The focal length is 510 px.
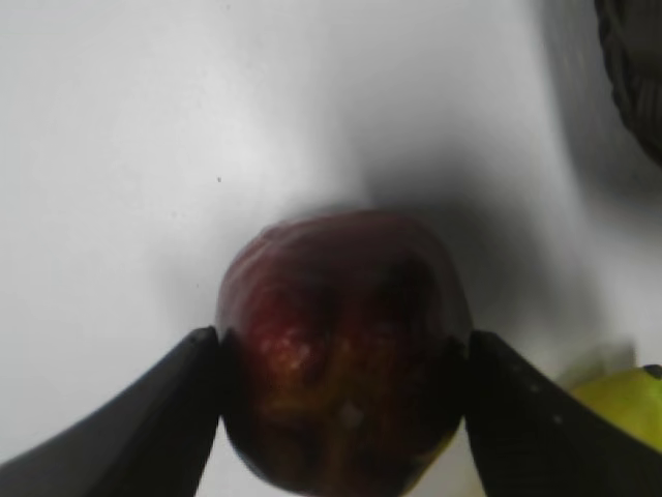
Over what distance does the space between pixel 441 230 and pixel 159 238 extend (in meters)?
0.092

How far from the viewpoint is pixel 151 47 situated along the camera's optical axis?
155 millimetres

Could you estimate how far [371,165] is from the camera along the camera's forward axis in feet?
0.522

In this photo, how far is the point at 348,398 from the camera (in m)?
0.095

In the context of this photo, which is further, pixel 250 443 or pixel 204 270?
pixel 204 270

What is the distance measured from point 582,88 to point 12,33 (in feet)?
0.566

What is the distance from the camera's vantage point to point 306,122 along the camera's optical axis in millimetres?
158

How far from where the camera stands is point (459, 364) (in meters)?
0.112

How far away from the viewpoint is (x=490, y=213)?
0.524 ft

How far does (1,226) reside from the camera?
172mm

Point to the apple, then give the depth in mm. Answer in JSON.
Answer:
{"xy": [341, 310], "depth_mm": 97}

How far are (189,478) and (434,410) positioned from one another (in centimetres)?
4.9

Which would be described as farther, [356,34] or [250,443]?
[356,34]

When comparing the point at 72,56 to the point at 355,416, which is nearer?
the point at 355,416

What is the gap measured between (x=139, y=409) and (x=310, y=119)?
10.1 centimetres

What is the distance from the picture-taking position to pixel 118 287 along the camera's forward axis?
17.4cm

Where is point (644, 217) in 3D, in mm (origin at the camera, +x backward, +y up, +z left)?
(-157, 5, -95)

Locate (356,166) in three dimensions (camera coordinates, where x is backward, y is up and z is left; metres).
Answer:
(-0.159, 0.021, -0.007)

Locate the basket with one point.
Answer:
(634, 72)
